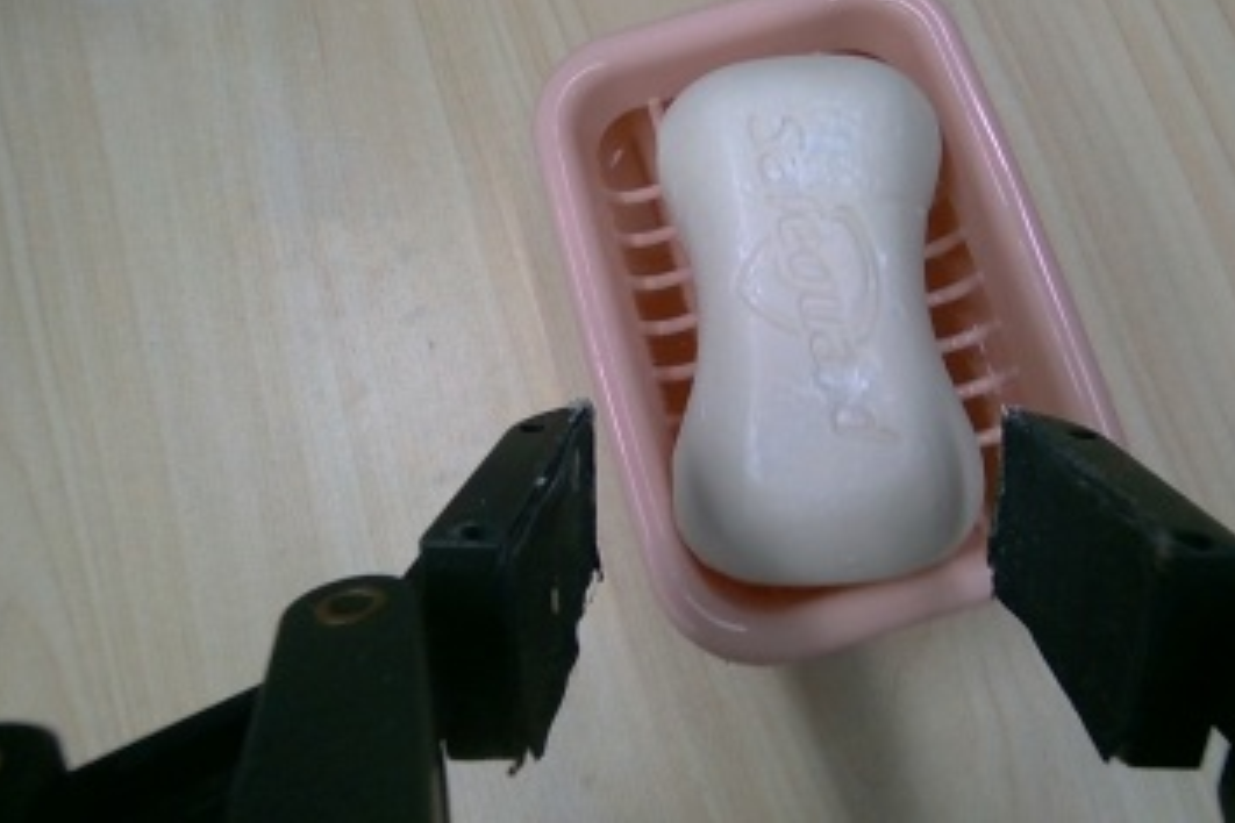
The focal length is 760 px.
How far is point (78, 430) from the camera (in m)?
0.17
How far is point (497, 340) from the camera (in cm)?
17.0
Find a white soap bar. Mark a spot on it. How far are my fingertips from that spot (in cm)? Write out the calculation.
Where the fingertips would meet: at (780, 462), depth ≈ 11.2 cm
White soap bar: at (828, 465), depth ≈ 11.5 cm
Forward = object depth − fingertip depth = 11.5 − 11.2 = 0.3 cm
Right of the fingertips ≈ 0.8 cm
Down from the fingertips ≈ 0.1 cm
Total distance = √(forward² + right² + down²) = √(0.3² + 0.8² + 0.1²) = 0.9 cm
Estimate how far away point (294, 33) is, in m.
0.19
